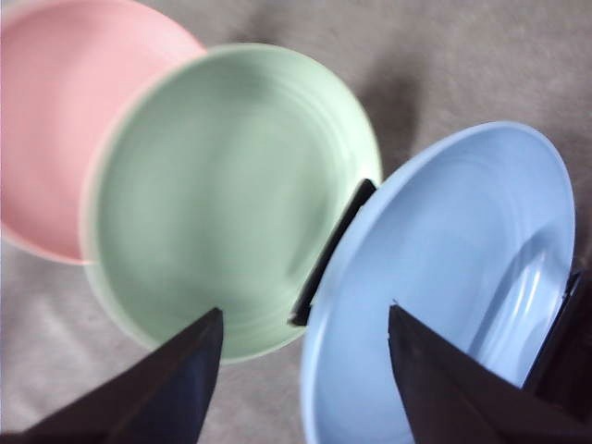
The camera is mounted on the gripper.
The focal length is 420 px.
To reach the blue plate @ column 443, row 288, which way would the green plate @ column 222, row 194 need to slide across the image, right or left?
right
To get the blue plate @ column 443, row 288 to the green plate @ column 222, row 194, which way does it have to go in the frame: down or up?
up
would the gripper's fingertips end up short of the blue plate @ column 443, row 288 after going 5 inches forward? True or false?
False
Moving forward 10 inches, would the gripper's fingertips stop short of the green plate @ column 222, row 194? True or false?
False
